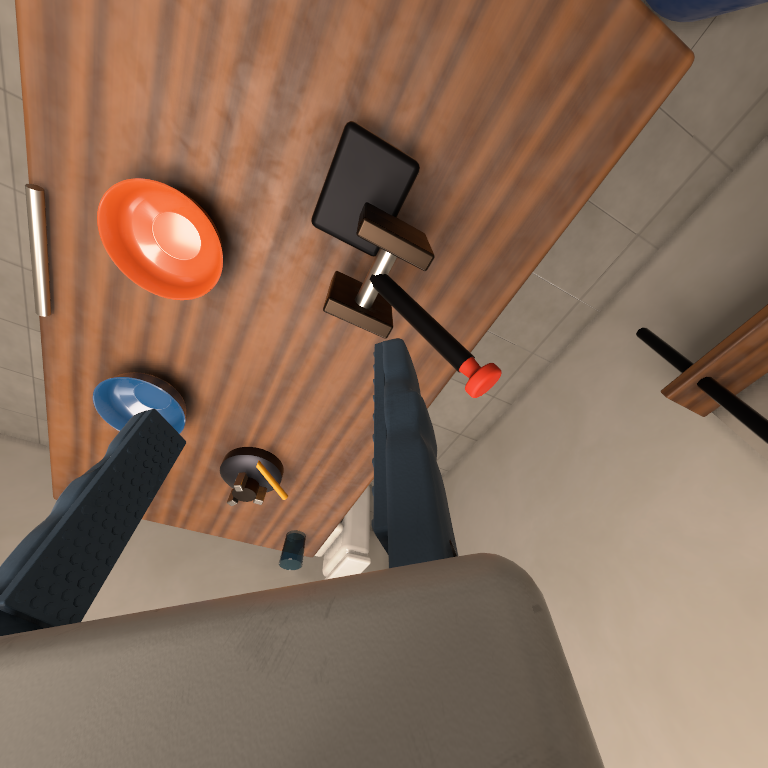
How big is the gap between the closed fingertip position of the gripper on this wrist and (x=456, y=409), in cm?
178.7

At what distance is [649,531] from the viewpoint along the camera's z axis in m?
1.057

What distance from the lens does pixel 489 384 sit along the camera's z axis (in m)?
0.387

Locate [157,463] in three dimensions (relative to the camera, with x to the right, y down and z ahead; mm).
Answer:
(-91, 32, 141)

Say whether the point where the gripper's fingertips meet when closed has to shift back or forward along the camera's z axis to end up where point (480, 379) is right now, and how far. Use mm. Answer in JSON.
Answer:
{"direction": "forward", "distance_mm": 233}

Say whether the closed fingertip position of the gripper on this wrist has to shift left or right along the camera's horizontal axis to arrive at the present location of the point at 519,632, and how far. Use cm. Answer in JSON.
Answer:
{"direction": "right", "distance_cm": 1.7}

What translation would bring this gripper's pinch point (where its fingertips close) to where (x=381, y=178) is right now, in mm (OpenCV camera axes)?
(-2, -269, 333)

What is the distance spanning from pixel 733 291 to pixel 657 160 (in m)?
0.518

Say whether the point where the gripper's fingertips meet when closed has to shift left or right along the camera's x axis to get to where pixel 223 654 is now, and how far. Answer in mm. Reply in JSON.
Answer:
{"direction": "left", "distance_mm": 22}

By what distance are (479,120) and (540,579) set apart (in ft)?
4.826

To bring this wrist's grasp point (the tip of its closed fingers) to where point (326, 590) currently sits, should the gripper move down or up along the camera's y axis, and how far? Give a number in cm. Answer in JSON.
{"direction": "down", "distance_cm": 3.8}

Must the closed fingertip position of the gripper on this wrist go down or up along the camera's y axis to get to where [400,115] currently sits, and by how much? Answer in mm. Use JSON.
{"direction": "up", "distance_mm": 354}

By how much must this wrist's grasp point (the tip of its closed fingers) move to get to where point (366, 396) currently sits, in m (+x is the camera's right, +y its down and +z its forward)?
(-0.037, 0.034, 0.622)

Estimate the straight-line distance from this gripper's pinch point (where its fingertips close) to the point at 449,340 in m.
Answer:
0.282

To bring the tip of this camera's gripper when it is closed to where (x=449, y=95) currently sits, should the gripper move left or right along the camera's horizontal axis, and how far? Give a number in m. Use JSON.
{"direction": "right", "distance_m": 0.087}

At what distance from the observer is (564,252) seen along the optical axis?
138.8 centimetres

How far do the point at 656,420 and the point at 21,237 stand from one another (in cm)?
237.4

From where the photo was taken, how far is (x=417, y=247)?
428mm

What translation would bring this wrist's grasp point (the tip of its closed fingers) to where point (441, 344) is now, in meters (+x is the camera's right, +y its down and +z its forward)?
(0.068, -0.039, 0.270)

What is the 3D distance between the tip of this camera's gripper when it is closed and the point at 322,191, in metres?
0.439
